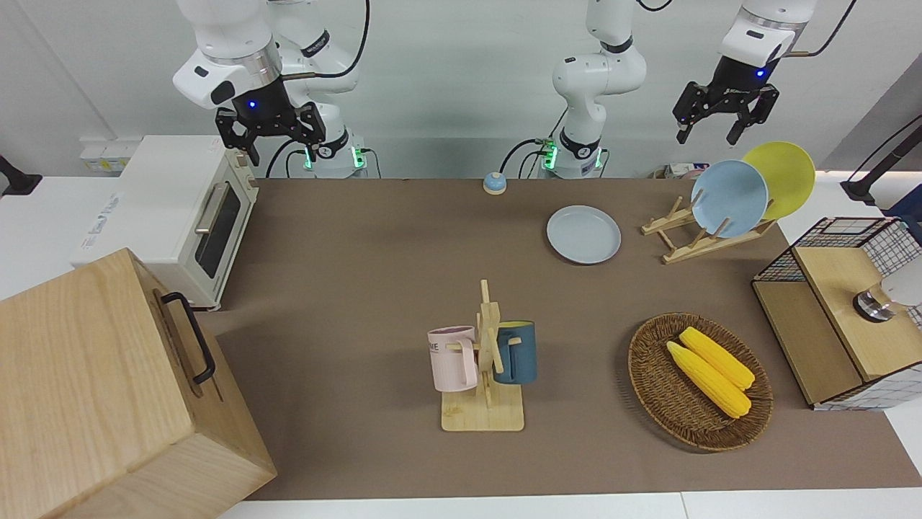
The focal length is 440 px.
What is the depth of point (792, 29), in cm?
59.7
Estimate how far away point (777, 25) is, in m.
0.59
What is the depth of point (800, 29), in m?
0.60
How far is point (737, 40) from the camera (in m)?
0.60
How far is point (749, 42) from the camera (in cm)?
59.7
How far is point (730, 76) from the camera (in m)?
0.67
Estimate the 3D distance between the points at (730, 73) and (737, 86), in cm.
2.1
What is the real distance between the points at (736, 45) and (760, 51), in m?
0.03
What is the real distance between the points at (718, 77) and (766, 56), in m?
0.10
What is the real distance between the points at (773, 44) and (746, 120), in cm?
17.1
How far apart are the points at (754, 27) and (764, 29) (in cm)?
1.2
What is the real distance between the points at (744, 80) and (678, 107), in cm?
10.0
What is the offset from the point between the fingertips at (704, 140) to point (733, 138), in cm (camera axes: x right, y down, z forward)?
4.3, -0.2, -1.3
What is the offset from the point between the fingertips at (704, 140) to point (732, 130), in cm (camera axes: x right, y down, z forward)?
4.4, -1.5, -1.0
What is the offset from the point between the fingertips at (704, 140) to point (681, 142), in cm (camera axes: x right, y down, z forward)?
-4.8, 0.6, -1.1
